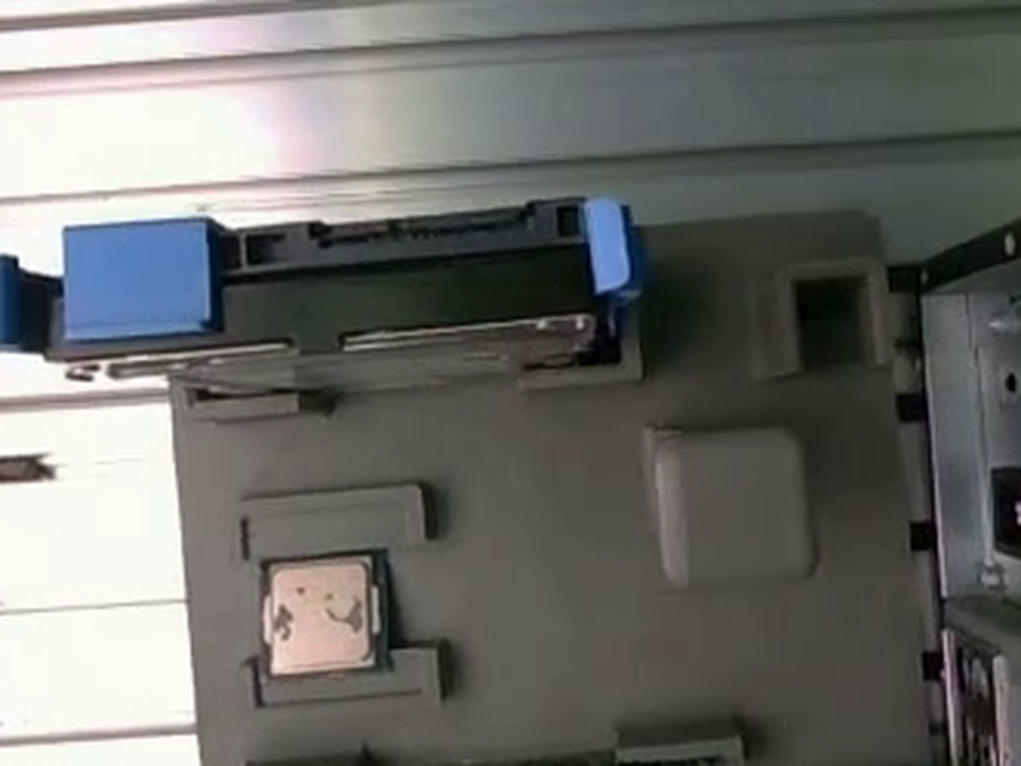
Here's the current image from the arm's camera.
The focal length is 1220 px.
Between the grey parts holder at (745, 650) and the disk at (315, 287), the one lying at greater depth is the grey parts holder.
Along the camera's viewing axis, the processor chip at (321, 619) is 354 mm out.
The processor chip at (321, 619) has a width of 35 mm.
